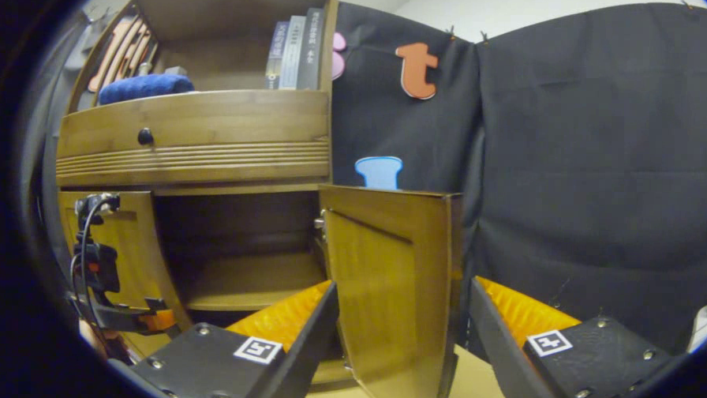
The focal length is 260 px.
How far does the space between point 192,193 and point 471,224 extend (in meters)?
1.011

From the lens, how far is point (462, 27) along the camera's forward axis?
118.4cm

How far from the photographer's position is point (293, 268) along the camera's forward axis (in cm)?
54.7

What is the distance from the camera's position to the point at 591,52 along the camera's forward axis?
0.430 m

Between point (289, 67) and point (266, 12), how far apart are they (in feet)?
1.107

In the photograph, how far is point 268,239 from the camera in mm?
715

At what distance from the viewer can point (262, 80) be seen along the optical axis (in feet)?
2.231

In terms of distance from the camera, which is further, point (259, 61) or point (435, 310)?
point (259, 61)

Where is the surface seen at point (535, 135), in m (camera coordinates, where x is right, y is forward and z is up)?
(0.647, 0.716, 0.253)

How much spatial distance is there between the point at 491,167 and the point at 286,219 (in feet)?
2.682

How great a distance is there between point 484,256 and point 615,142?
71.9 centimetres

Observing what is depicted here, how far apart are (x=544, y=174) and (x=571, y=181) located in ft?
0.381

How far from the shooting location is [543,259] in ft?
2.170

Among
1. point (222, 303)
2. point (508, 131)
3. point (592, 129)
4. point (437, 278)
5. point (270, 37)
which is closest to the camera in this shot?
point (437, 278)

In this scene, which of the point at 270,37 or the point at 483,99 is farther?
the point at 483,99

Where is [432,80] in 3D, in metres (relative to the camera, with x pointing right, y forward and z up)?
(0.337, 0.977, 0.595)

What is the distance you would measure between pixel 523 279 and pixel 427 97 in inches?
35.84

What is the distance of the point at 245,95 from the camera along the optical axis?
1.095 ft

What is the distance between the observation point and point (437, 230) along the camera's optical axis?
0.120m

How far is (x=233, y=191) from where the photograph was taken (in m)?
0.337

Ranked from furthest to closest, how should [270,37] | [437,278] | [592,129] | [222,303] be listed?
[270,37], [592,129], [222,303], [437,278]

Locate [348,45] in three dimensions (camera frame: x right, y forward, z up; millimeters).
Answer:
(-50, 865, 703)

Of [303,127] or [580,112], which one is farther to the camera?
[580,112]
